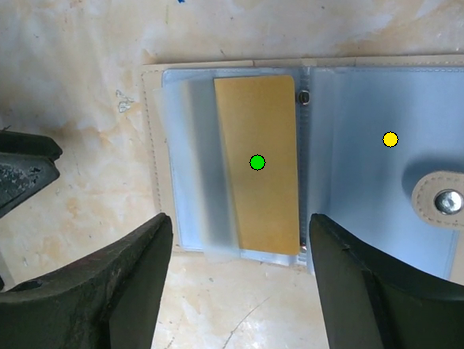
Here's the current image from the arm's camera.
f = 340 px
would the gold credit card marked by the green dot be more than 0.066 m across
no

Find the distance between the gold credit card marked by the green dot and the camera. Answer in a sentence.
It's about 0.159 m away.

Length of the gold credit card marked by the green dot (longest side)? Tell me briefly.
0.085 m or so.

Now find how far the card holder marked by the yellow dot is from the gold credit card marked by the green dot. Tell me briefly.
roughly 0.058 m

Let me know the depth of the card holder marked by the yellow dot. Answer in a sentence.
The camera is 0.142 m from the card holder marked by the yellow dot.

